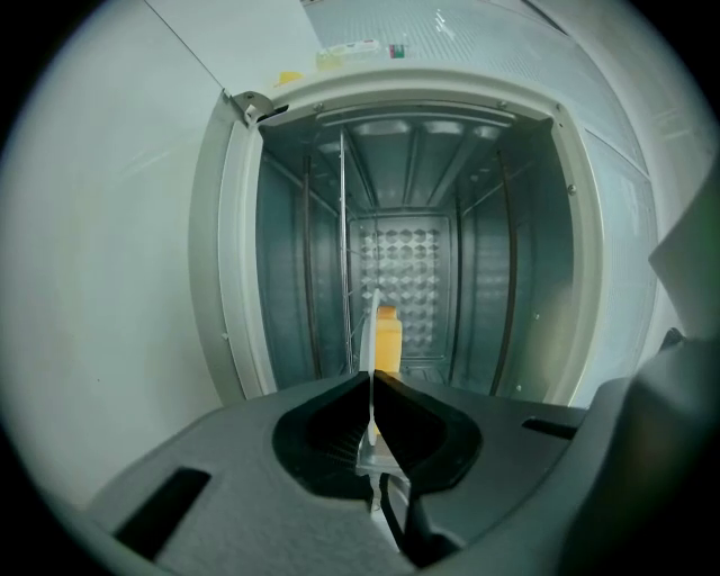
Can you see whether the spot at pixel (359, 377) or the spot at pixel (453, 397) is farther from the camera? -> Probably the spot at pixel (359, 377).
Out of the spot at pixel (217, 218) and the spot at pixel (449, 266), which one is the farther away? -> The spot at pixel (449, 266) is further.
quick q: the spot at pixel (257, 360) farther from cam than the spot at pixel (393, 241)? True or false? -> False.
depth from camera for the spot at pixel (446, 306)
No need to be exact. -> The spot at pixel (446, 306) sits about 30 centimetres away.
